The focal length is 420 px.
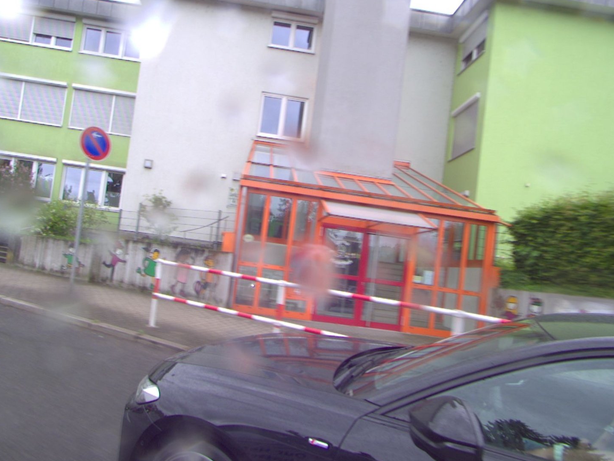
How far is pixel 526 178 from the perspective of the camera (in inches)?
569

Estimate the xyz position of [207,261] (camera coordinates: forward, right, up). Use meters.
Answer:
(9.31, -2.25, -0.66)

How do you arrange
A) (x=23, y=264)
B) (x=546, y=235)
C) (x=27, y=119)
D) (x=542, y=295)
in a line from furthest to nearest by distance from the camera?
(x=27, y=119)
(x=23, y=264)
(x=546, y=235)
(x=542, y=295)

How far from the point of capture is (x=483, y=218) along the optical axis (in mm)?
10122

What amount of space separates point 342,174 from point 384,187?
1240 mm

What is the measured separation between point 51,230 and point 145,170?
15.8 ft

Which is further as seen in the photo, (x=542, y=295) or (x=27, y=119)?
(x=27, y=119)

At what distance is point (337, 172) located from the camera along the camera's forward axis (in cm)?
1197

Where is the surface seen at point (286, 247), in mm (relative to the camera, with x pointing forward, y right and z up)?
(11600, -595, -452)

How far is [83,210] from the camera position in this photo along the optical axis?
1577cm

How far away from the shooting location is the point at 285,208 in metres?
9.61

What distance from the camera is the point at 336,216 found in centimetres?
879

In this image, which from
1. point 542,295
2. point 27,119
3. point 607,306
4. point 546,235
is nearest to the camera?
point 607,306

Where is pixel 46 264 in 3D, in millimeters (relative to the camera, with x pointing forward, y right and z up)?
(10765, -6984, -878)

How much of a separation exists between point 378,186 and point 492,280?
3.52 m

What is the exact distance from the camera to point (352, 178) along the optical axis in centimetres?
1186

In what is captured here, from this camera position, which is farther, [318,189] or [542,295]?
[318,189]

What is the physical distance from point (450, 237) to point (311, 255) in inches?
156

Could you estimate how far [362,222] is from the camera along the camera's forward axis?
9844mm

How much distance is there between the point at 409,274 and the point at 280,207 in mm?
3342

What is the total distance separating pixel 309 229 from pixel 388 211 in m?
2.64

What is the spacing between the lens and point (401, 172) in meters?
16.9
